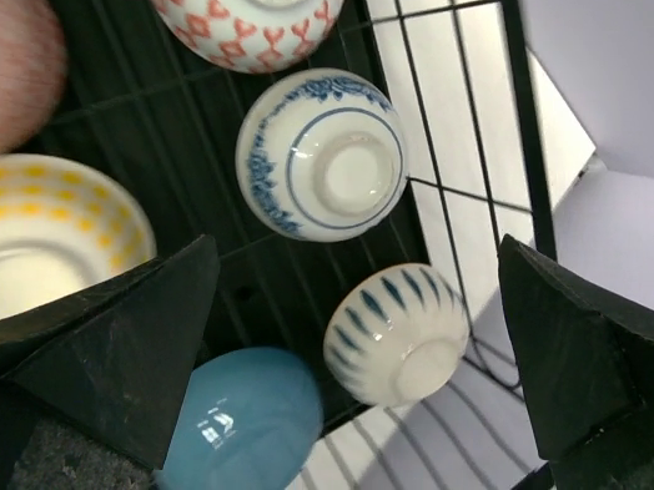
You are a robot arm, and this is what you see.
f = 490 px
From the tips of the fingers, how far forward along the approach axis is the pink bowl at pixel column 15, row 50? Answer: about 10.5 cm
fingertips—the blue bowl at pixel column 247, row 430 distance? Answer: about 21.5 cm
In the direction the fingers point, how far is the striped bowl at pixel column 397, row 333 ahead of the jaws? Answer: about 5.4 cm
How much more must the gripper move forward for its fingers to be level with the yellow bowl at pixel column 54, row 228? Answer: about 5.1 cm
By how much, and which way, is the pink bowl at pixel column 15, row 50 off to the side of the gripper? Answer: left 15.7 cm
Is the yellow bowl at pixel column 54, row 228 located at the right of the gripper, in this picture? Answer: no
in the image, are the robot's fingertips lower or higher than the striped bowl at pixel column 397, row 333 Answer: higher
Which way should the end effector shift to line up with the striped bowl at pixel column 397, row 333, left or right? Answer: right
